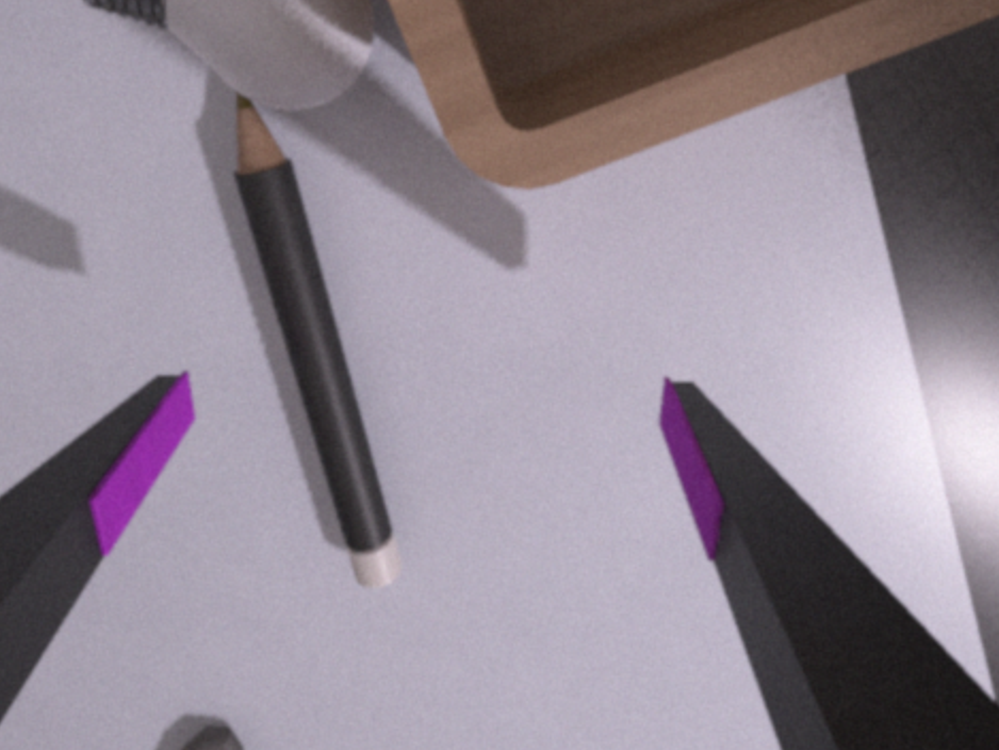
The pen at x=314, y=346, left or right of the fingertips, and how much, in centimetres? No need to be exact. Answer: Left by 2 centimetres
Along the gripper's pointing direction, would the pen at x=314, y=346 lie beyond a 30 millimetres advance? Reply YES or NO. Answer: NO
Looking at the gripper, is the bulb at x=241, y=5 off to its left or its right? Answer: Left
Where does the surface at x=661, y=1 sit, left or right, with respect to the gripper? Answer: Right
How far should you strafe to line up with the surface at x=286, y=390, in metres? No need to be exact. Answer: Left by 0.03 metres
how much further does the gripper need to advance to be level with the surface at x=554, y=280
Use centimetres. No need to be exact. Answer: Approx. 3 centimetres
